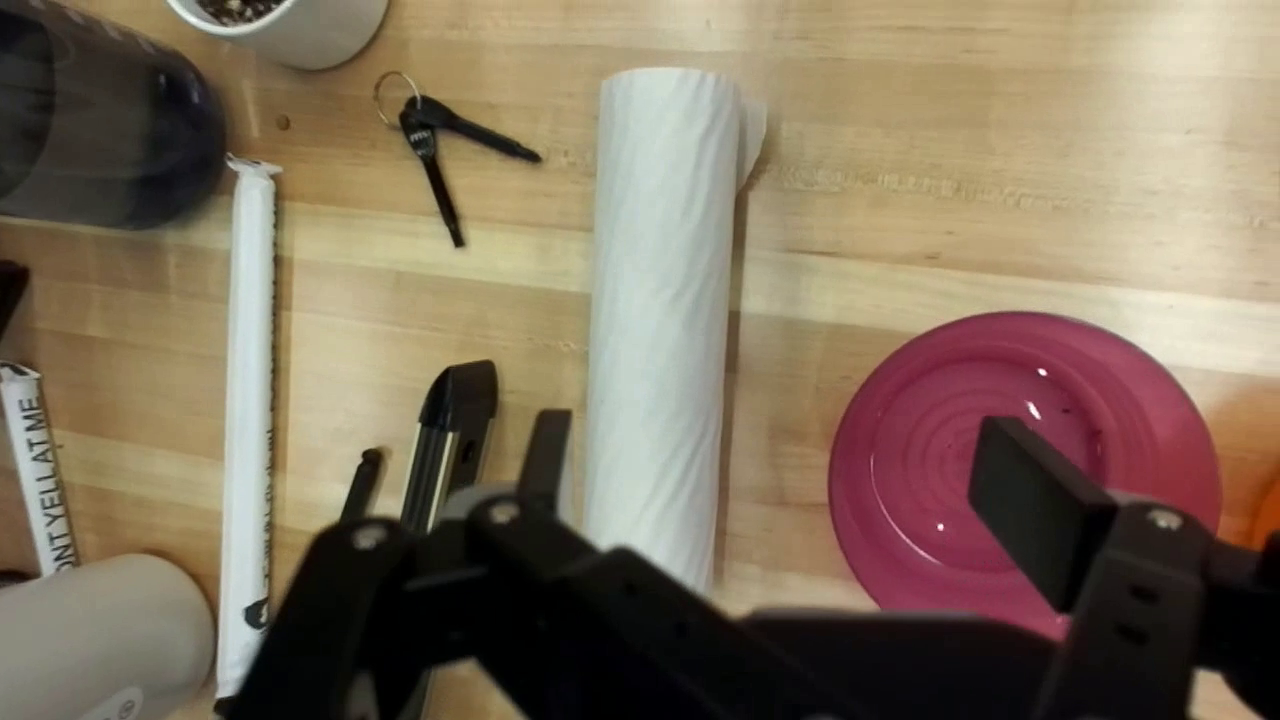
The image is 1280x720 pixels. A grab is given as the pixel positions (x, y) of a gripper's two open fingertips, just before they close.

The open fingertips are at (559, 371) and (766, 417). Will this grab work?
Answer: Yes

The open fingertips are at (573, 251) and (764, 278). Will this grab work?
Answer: Yes

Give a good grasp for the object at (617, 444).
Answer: [[575, 333], [754, 345]]

